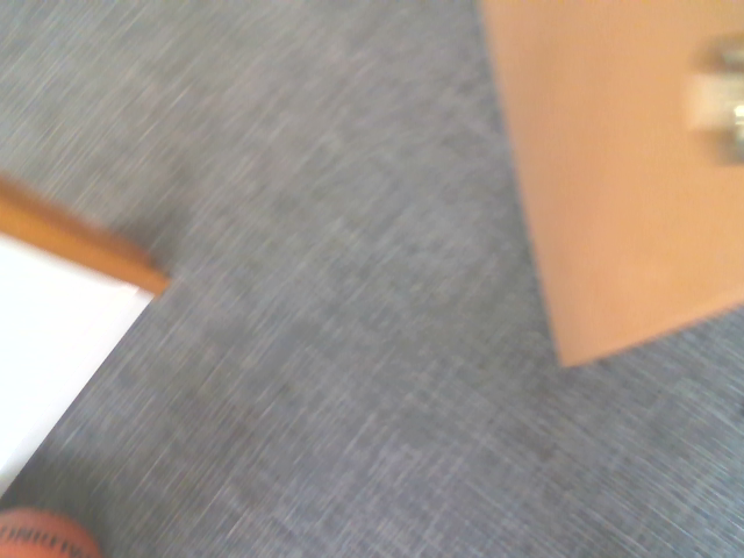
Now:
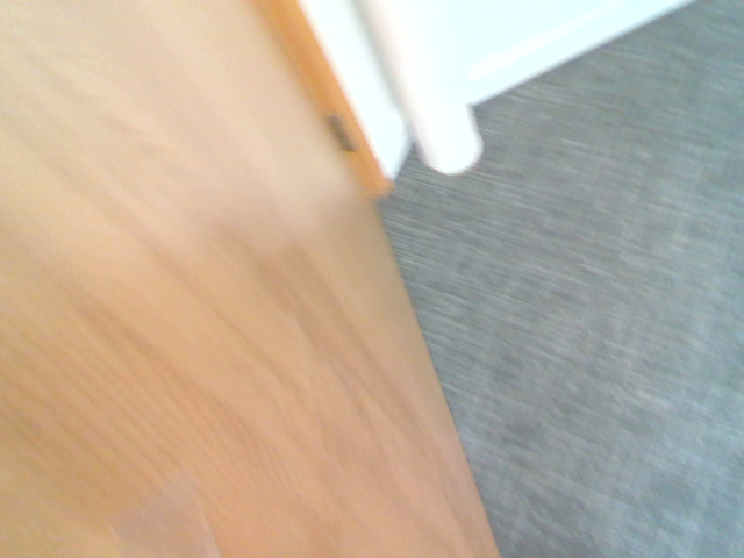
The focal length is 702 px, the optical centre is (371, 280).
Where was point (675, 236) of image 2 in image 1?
out of view
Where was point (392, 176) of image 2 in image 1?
out of view
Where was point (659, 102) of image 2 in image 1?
out of view
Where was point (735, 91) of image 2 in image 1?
out of view
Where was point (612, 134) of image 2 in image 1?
out of view
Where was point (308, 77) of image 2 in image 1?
out of view
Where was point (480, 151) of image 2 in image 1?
out of view
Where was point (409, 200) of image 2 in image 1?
out of view
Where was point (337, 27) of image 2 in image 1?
out of view
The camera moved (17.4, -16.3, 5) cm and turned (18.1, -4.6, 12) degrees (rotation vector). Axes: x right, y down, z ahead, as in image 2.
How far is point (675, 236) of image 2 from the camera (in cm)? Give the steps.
Match in image 1: out of view, so can't triangulate
Depth ≈ 122.8 cm
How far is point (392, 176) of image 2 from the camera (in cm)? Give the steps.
Match in image 1: out of view, so can't triangulate
Depth ≈ 142.7 cm
